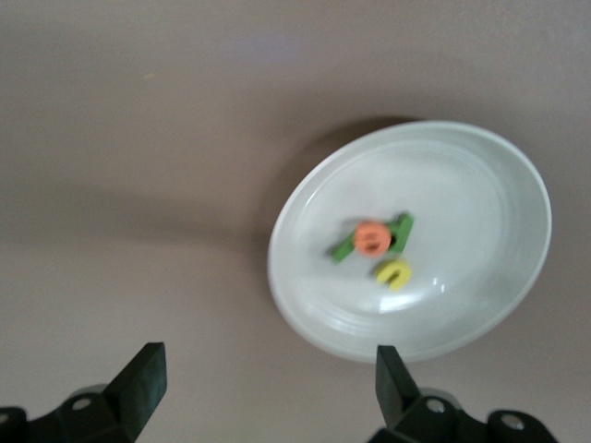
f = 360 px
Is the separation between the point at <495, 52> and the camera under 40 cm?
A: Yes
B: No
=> A
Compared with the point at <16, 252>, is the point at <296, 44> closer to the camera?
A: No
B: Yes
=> B
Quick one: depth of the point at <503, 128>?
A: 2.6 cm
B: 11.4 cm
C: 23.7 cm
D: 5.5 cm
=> C
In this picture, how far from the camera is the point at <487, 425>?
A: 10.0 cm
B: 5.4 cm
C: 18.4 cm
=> A
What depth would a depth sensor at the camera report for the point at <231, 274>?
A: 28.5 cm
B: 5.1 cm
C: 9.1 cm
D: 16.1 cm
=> A
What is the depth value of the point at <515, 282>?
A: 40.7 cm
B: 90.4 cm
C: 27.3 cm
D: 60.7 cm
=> C
